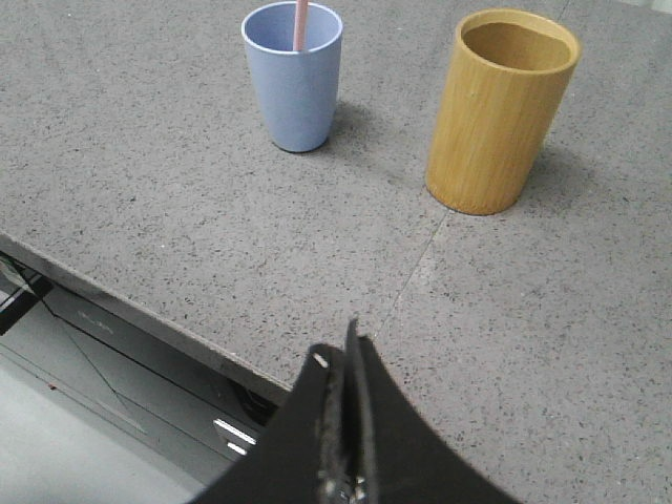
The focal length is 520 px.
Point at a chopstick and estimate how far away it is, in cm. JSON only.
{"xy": [300, 23], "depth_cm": 35.5}
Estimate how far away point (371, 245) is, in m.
0.399
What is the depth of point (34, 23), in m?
0.610
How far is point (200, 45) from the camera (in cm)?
58.2
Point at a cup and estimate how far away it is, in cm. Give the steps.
Pixel: (294, 75)
Endpoints: (251, 76), (338, 76)
Size in pixels = 338 − 251 = 87 px
Physical size ≈ 6.9 cm
Depth = focal length × physical size ÷ size in pixels = 520 × 6.9 ÷ 87 = 41.2 cm
